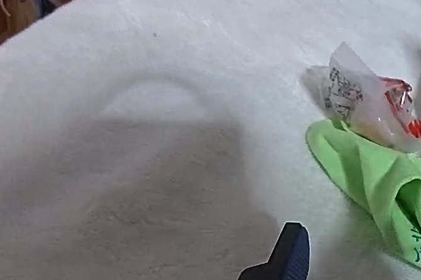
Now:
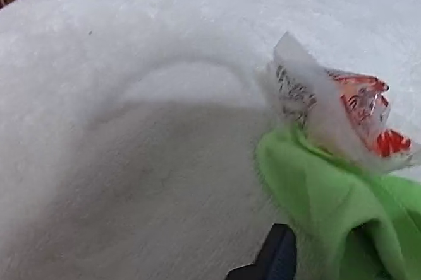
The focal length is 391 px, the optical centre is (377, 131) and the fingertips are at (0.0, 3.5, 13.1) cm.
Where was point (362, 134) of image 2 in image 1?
[400, 121]
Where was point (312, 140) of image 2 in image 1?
[355, 128]
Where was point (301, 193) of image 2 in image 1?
[354, 168]
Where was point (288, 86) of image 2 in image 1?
[338, 84]
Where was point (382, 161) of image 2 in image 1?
[415, 141]
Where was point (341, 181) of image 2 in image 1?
[386, 156]
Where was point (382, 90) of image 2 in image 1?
[407, 90]
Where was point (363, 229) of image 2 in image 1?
[403, 191]
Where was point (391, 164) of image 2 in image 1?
out of view
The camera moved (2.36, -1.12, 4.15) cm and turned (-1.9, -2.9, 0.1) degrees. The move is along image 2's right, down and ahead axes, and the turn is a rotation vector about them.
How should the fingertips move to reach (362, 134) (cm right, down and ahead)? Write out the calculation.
In image 1: (400, 121)
Lens distortion: small
Without the rotation = (400, 121) rotated by (1.9, 2.9, -0.1) degrees = (420, 108)
Parallax in x = 420 - 362 = 58 px
Pixels from centre = 420 - 377 = 43 px
Depth = (focal length * move right - pixels from centre * move ahead) / parallax = (391 * 2.36 - 43 * 4.15) / 58 = (922.76 - 178.45) / 58 = 744.31 / 58 = 12.8 cm
Right of the camera = (x - centre x) * depth / focal length = (362 - 377) * 12.8 / 391 = -0.5 cm
Down from the camera = (y - centre y) * depth / focal length = (134 - 131) * 12.8 / 391 = 0.1 cm
Offset = (right, down, depth) - fingertips = (-0.5, 0.1, 12.8) - (0.0, 3.5, 13.1) = (-0.5, -3.4, -0.3) cm
Between the fingers? no
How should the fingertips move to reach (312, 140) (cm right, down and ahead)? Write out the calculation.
In image 1: (355, 128)
Lens distortion: small
Without the rotation = (355, 128) rotated by (1.9, 2.9, -0.1) degrees = (375, 115)
Parallax in x = 375 - 312 = 63 px
Pixels from centre = 375 - 377 = -2 px
Depth = (focal length * move right - pixels from centre * move ahead) / parallax = (391 * 2.36 - (-2) * 4.15) / 63 = (922.76 - (-8.3)) / 63 = 931.06 / 63 = 14.8 cm
Right of the camera = (x - centre x) * depth / focal length = (312 - 377) * 14.8 / 391 = -2.5 cm
Down from the camera = (y - centre y) * depth / focal length = (140 - 131) * 14.8 / 391 = 0.3 cm
Offset = (right, down, depth) - fingertips = (-2.5, 0.3, 14.8) - (0.0, 3.5, 13.1) = (-2.5, -3.2, 1.7) cm
Between the fingers? no
